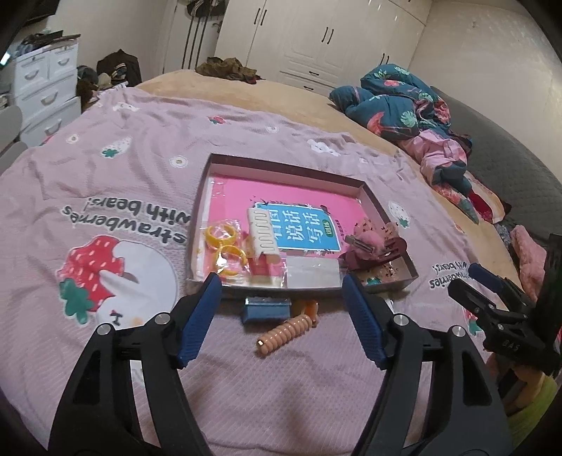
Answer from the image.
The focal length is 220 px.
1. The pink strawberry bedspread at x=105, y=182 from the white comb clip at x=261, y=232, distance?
approx 26.0cm
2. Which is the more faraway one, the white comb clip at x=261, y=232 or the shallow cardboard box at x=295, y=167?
Probably the shallow cardboard box.
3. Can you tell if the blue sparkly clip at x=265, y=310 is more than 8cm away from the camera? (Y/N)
Y
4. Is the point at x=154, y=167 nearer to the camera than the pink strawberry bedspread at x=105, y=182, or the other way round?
The pink strawberry bedspread at x=105, y=182, I think.
